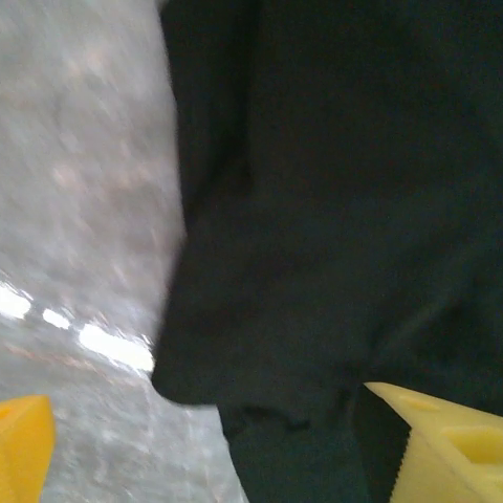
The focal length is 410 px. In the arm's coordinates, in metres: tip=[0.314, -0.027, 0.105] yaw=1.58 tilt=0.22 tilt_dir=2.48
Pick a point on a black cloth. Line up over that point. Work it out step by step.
Black cloth: at (359, 135)
Spot straight below the gripper: (175, 274)
Offset right in the image ~ 0.077 m
Offset up in the image ~ 0.057 m
Image right, in the arm's axes = (cos(yaw), sin(yaw)) = (cos(1.58), sin(1.58)) = (-0.009, 1.000)
Image up, in the arm's axes = (-sin(yaw), cos(yaw)) = (-1.000, -0.009)
Move = offset right * image right + offset up * image up = 0.077 * (-0.009, 1.000) + 0.057 * (-1.000, -0.009) = (-0.058, 0.076) m
New position = tip + move = (0.314, -0.027) + (-0.058, 0.076) = (0.256, 0.049) m
Length of the move = sqrt((-0.058)**2 + 0.076**2) = 0.096 m
Lined up to begin with (within 0.02 m)? 0.096 >= 0.02, so no
